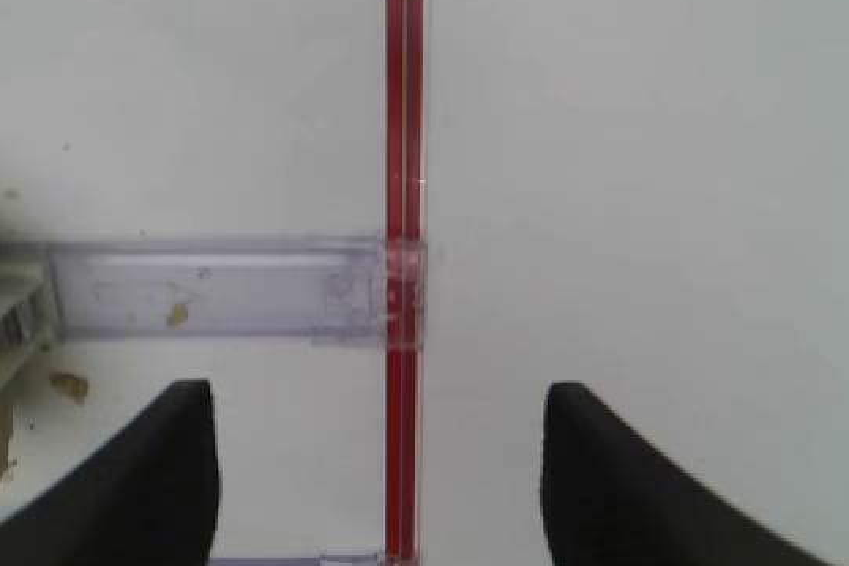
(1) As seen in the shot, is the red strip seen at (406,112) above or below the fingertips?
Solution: Above.
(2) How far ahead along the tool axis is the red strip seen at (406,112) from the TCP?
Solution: 12.3 cm.
